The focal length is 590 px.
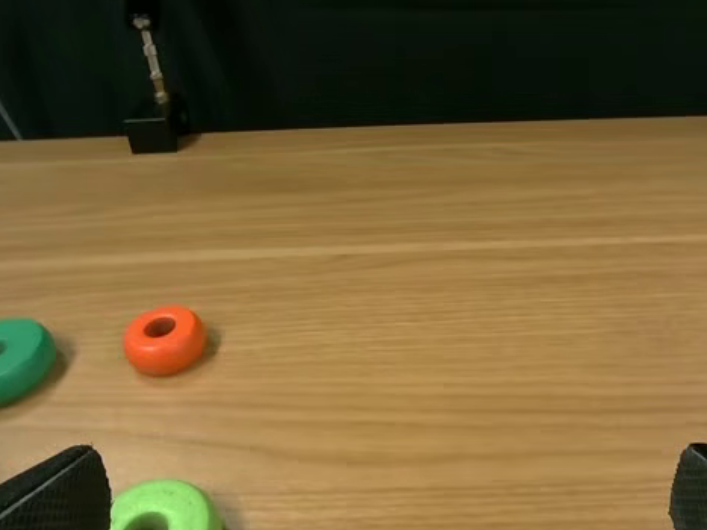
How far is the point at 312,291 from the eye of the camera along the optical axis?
38.2cm

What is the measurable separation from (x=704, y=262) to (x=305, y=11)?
0.47 meters

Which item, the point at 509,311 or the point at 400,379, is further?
the point at 509,311

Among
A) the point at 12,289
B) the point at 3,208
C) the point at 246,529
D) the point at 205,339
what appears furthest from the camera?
the point at 3,208

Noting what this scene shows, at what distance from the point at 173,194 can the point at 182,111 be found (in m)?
0.15

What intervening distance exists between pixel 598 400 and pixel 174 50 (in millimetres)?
593

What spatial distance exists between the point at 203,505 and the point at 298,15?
0.55 metres

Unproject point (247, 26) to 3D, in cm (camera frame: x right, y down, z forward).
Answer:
(-11.6, -26.3, 65.2)

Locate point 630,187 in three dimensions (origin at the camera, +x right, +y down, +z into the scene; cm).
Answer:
(22.6, -6.4, 46.6)

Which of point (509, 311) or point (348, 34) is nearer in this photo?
point (509, 311)

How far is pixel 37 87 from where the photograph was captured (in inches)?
27.60

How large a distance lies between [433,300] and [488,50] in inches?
15.40

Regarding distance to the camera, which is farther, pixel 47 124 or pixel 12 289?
pixel 47 124

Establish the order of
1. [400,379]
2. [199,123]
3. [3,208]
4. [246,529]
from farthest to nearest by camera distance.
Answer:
1. [199,123]
2. [3,208]
3. [400,379]
4. [246,529]

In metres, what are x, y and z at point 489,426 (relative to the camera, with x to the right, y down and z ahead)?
(0.066, 0.078, 0.280)

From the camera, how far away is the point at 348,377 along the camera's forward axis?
1.032ft

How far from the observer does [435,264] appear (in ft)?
1.30

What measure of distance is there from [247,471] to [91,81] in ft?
1.89

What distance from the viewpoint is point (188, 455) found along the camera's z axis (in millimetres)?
281

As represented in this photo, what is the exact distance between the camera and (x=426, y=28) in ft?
2.08

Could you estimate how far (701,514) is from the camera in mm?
83

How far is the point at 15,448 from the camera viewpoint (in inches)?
11.54

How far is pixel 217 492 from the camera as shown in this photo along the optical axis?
263 millimetres
